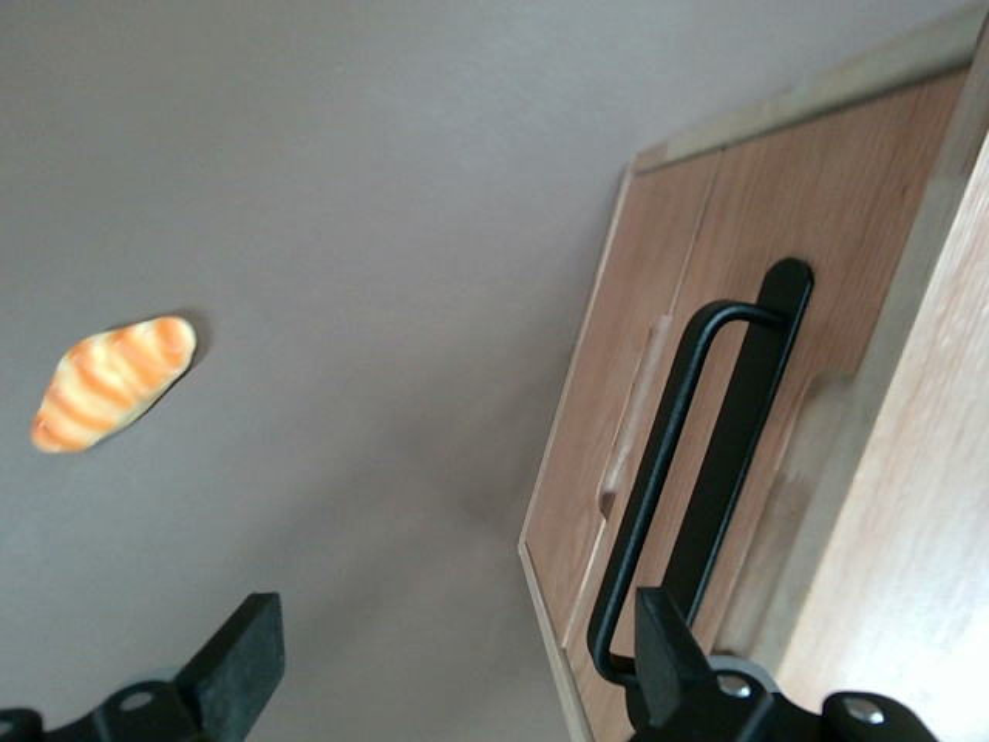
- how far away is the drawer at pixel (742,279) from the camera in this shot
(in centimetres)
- 25.5 cm.
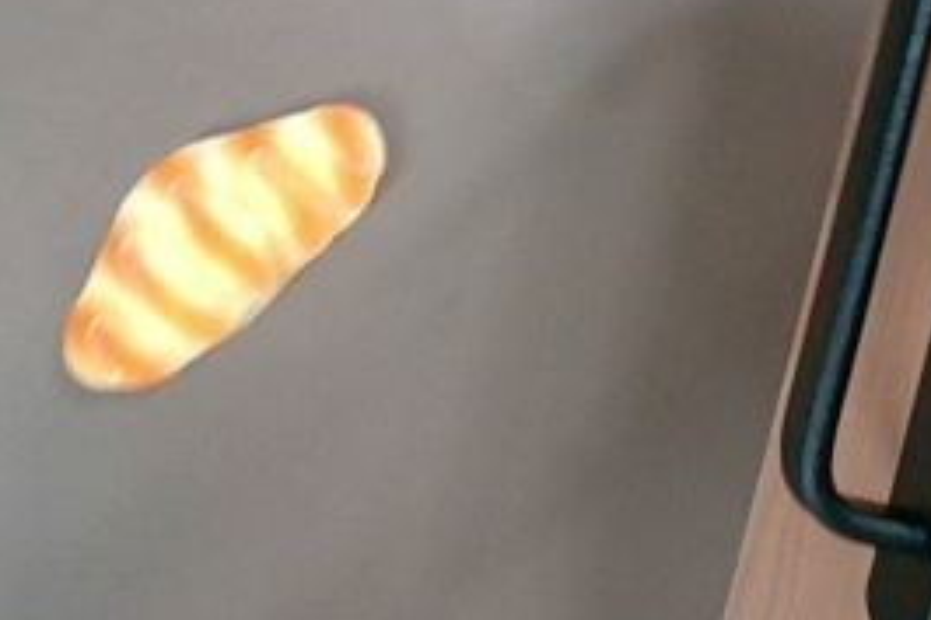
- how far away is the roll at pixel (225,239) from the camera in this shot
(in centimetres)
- 47.6 cm.
